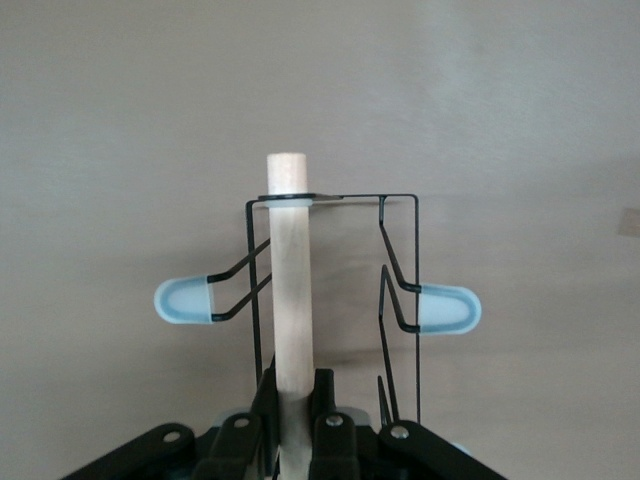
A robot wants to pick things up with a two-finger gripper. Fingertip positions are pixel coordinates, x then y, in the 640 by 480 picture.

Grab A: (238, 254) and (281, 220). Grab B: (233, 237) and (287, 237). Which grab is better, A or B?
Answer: B

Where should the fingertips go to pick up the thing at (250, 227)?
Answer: [[220, 221], [297, 248]]

